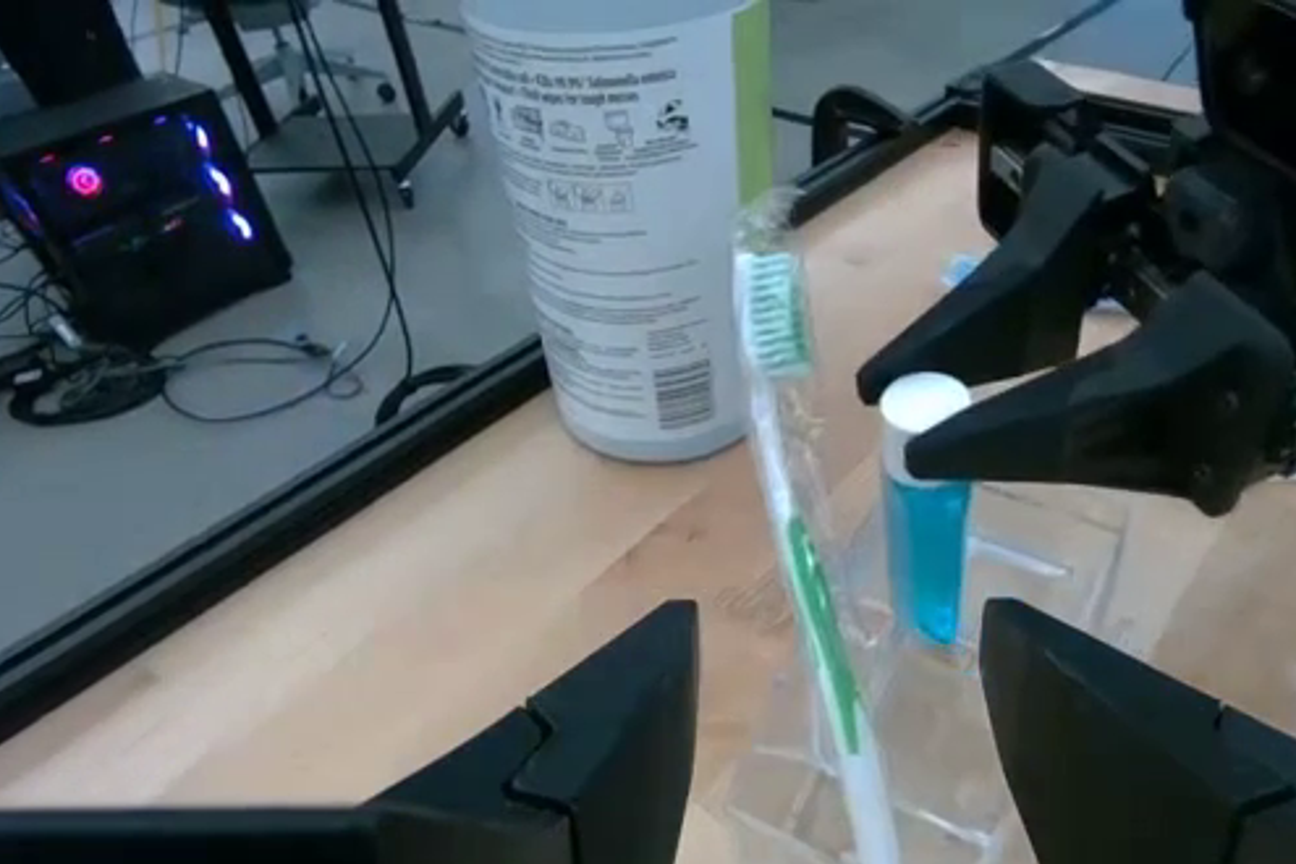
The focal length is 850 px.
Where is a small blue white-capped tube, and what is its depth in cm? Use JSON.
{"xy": [928, 506], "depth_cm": 21.0}
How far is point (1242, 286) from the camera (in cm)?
19.6
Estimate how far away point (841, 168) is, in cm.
57.2
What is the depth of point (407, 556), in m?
0.351
